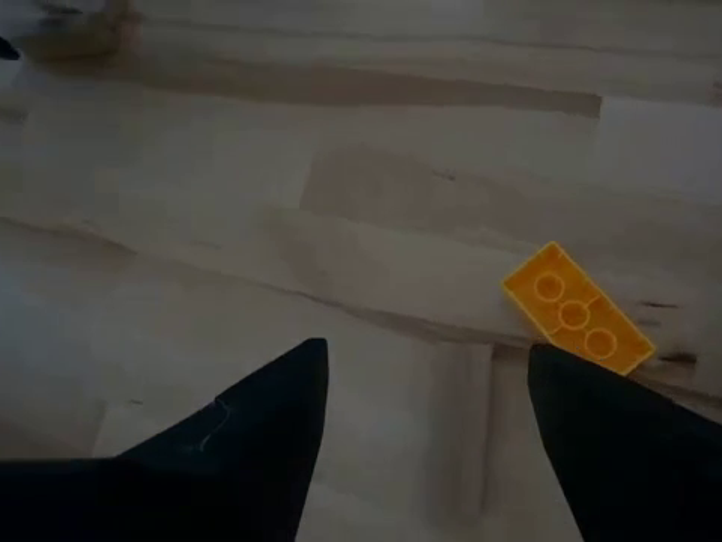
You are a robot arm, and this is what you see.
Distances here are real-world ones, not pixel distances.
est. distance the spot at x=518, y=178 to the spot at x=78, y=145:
0.304 m
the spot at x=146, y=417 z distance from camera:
0.291 m
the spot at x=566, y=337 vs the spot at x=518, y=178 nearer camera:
The spot at x=566, y=337
